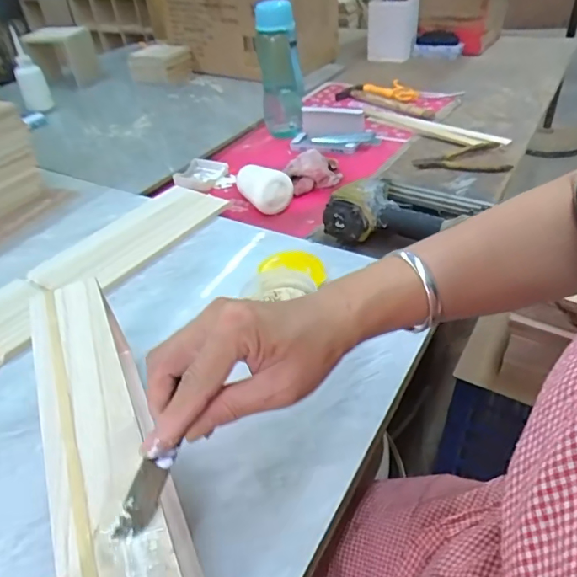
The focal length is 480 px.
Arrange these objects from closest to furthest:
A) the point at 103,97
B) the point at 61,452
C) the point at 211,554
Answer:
the point at 61,452 → the point at 211,554 → the point at 103,97

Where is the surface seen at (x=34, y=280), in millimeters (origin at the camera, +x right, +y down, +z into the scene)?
(-320, -11, 603)

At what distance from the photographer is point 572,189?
0.338 meters

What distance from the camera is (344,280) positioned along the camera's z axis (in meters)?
0.329

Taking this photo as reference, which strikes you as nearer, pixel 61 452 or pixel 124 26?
pixel 61 452

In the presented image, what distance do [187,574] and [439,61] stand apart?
1.359m

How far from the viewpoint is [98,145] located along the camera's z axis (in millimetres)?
971

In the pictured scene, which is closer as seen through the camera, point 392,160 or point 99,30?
point 392,160

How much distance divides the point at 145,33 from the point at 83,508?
7.067ft

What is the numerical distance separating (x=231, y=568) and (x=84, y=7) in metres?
2.384

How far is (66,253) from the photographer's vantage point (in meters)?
0.652

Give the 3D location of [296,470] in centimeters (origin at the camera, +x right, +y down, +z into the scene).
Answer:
(0.6, 14.6, 38.5)

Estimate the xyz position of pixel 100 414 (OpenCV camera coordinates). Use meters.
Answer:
(-0.121, 0.082, 0.310)

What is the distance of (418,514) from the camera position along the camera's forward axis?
43.6cm

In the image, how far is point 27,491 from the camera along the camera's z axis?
38.5 centimetres

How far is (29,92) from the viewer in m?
1.116

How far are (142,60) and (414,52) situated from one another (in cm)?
74.8

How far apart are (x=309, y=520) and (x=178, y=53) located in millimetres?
1278

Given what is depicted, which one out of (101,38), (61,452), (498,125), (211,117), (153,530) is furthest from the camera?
(101,38)

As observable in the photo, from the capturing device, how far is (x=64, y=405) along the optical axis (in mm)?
319

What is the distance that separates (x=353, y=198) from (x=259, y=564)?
43.0cm

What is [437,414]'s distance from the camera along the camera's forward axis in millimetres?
1172

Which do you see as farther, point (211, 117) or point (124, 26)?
point (124, 26)
